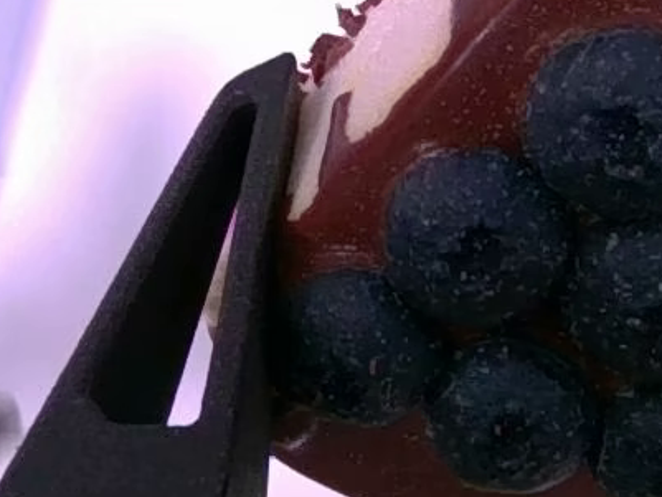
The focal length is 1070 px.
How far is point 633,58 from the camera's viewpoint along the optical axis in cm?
8.7

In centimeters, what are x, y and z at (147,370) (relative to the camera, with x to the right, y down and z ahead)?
(-1.6, 1.0, 9.7)

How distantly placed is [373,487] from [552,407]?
26 millimetres

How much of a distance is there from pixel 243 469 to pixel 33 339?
60.7 cm

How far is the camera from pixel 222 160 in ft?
0.39

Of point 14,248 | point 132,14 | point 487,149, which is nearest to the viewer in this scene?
point 487,149

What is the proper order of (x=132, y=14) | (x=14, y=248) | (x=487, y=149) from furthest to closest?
(x=14, y=248) > (x=132, y=14) > (x=487, y=149)

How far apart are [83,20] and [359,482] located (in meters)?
0.59

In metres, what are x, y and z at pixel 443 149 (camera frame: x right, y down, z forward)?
(0.010, -0.009, 0.098)

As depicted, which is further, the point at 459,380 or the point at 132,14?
the point at 132,14

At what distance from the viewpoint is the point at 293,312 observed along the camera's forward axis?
0.11 metres

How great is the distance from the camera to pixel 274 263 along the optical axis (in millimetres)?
109

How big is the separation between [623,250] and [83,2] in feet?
2.01

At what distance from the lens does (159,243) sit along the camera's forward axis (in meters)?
0.11

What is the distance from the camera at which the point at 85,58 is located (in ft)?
2.16

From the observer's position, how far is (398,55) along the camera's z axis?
0.337ft

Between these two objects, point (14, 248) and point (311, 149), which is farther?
point (14, 248)

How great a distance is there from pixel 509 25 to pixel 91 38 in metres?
0.59

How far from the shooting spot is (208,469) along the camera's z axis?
81 mm

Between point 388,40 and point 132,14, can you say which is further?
point 132,14

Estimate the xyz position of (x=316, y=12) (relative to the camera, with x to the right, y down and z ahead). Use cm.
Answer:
(-0.7, -11.5, 51.5)

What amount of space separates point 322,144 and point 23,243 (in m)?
0.61

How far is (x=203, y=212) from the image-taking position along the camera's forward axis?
113 millimetres
